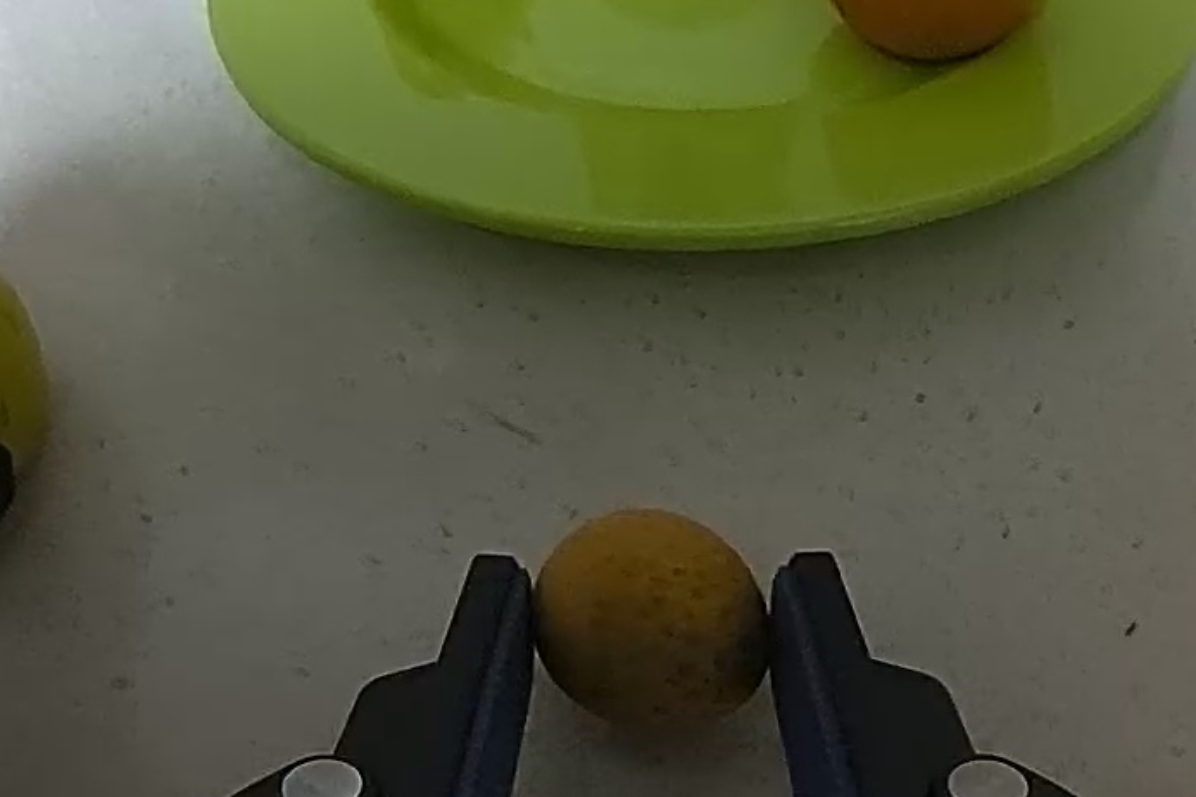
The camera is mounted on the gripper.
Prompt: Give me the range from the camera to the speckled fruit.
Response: Approx. 11.3 centimetres.

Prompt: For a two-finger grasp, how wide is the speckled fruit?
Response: Approx. 2.8 centimetres.

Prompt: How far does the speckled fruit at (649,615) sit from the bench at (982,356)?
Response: Approx. 7.6 centimetres.

